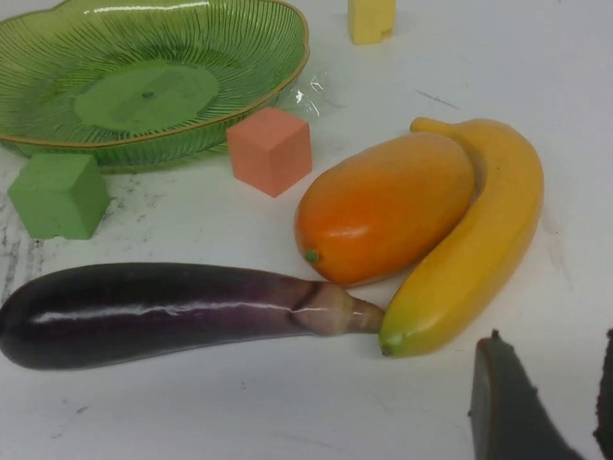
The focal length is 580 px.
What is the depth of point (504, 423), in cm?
8.3
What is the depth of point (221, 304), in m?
0.245
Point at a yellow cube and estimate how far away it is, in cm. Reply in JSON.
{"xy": [371, 21], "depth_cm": 47.9}
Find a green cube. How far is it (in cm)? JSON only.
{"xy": [58, 194], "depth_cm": 30.3}
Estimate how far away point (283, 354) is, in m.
0.265
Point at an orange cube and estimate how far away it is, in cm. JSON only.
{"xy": [271, 149], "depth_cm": 32.5}
